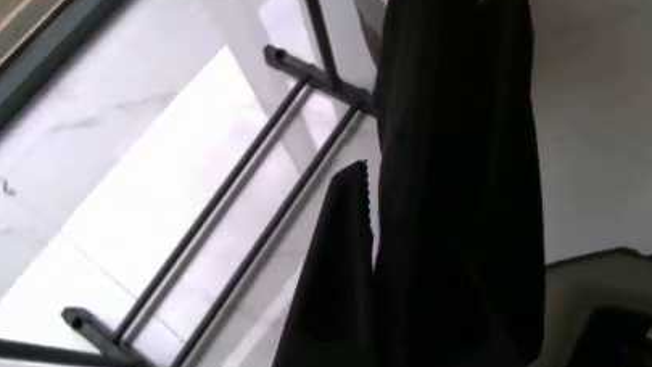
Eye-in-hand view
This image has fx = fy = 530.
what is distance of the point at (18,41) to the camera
1.27 m

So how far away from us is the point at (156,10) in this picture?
1.35 m

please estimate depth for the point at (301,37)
1.25 m

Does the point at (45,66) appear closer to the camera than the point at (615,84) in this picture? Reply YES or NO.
NO

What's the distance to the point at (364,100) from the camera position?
1.12 m

